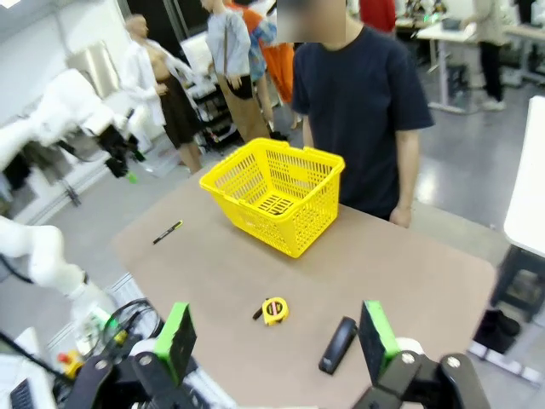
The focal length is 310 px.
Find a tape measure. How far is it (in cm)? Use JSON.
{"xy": [272, 311], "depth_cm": 68.4}
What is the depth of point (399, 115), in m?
0.786
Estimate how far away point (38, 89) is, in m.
2.985
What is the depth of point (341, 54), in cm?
74.7
